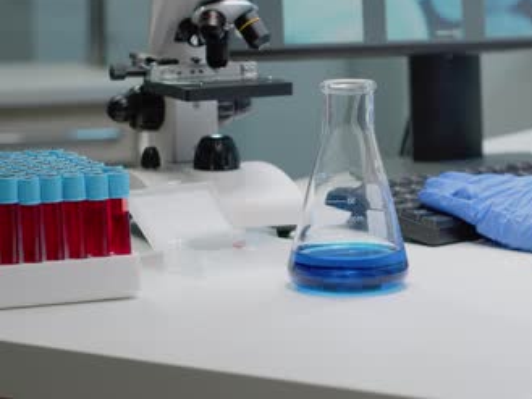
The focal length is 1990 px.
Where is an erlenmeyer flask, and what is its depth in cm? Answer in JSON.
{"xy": [348, 202], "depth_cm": 135.8}
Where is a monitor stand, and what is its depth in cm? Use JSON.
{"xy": [447, 117], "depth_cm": 182.5}
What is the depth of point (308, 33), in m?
1.69
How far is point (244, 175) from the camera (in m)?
1.50
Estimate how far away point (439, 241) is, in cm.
146.8
